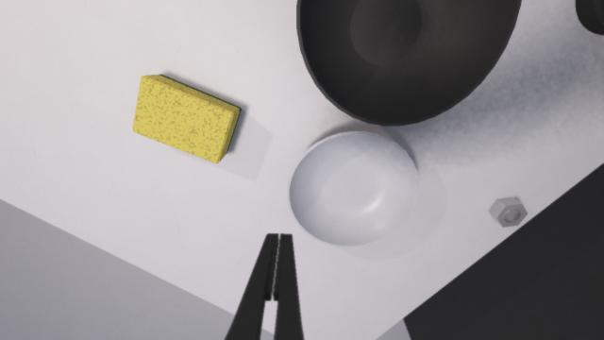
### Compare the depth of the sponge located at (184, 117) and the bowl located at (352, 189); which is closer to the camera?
the sponge

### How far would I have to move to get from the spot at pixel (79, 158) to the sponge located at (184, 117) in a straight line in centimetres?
17.0 cm

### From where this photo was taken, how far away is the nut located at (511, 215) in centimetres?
32.7 cm

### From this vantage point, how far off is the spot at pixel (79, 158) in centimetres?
31.3 cm

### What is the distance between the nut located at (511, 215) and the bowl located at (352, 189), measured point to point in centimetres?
20.8 cm

